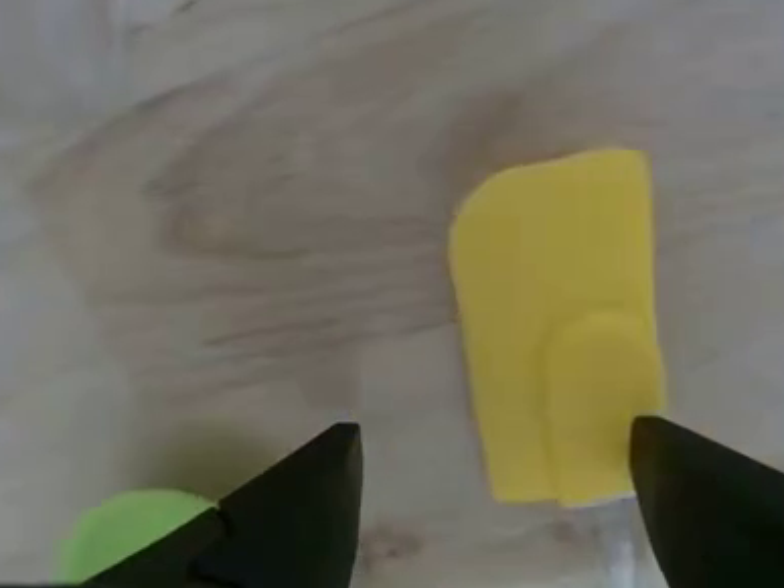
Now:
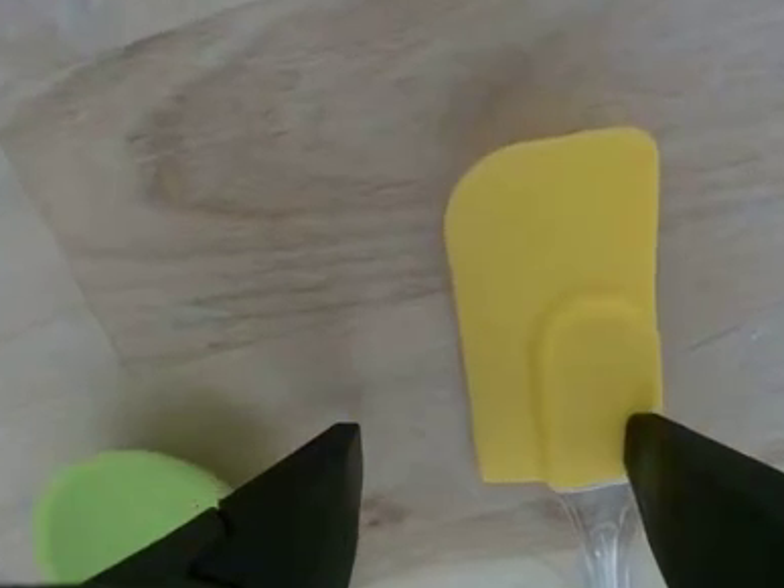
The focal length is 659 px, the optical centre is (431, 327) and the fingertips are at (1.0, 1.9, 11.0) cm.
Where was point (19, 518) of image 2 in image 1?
[42, 563]
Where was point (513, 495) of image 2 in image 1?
[526, 516]
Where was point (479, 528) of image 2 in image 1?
[490, 555]
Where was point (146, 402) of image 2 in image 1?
[167, 442]
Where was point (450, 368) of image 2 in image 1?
[459, 393]
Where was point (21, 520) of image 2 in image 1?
[44, 565]
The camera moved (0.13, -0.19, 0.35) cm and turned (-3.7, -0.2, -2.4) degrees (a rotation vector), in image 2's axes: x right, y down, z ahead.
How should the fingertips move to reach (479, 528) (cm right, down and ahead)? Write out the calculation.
In image 1: (490, 555)
Lens distortion: small
Without the rotation = (490, 555) rotated by (3.7, 0.2, 2.4) degrees = (483, 511)
Disparity in y = 511 − 528 = -17 px
Pixels from centre = 511 − 327 = 184 px
Depth = (focal length × move down − pixels from centre × move ahead) / disparity = (659 × (-0.19) − 184 × 0.35) / (-17) = (-125.21 − 64.4) / (-17) = -189.61 / (-17) = 11.2 cm
Right of the camera = (x − centre x) × depth / focal length = (479 − 431) × 11.2 / 659 = 0.8 cm
Down from the camera = (y − centre y) × depth / focal length = (528 − 327) × 11.2 / 659 = 3.4 cm
Offset = (right, down, depth) − fingertips = (0.8, 3.4, 11.2) − (1.0, 1.9, 11.0) = (-0.2, 1.5, 0.2) cm
Between the fingers? maybe
